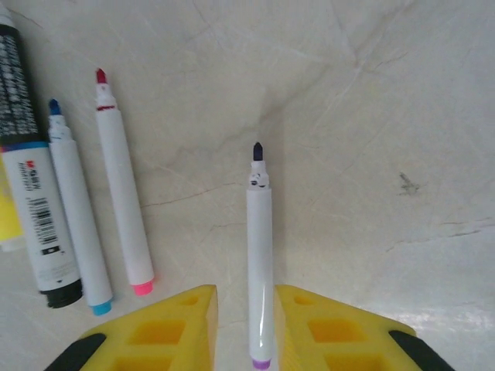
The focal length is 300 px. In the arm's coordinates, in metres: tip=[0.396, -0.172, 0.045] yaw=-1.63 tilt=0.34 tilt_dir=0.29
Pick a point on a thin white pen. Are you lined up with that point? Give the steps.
Thin white pen: pixel (259, 262)
Spot straight below the gripper: (252, 269)
Error right in the image ≈ 0.002 m
Error up in the image ≈ 0.003 m
Image right, in the arm's axes = (cos(yaw), sin(yaw)) = (cos(-1.63), sin(-1.63)) = (-0.059, -0.998)
Image up, in the arm's axes = (-sin(yaw), cos(yaw)) = (0.998, -0.059)
Move = error right · image right + error up · image up = 0.002 · (-0.059, -0.998) + 0.003 · (0.998, -0.059) = (0.003, -0.002) m
Goal = tip + move = (0.396, -0.172) + (0.003, -0.002) = (0.399, -0.174) m
Distance to move = √(0.003² + (-0.002)²) = 0.004 m
Lined up (within 0.02 m)? 0.004 < 0.02, so yes
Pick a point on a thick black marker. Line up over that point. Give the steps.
Thick black marker: pixel (31, 185)
Spot straight below the gripper: (252, 269)
Error right in the image ≈ -0.083 m
Error up in the image ≈ 0.033 m
Image right, in the arm's axes = (cos(yaw), sin(yaw)) = (cos(-1.63), sin(-1.63)) = (-0.059, -0.998)
Image up, in the arm's axes = (-sin(yaw), cos(yaw)) = (0.998, -0.059)
Move = error right · image right + error up · image up = -0.083 · (-0.059, -0.998) + 0.033 · (0.998, -0.059) = (0.038, 0.081) m
Goal = tip + move = (0.396, -0.172) + (0.038, 0.081) = (0.434, -0.091) m
Distance to move = √(0.038² + 0.081²) = 0.089 m
Lined up to begin with (within 0.02 m)? 0.089 ≥ 0.02, so no
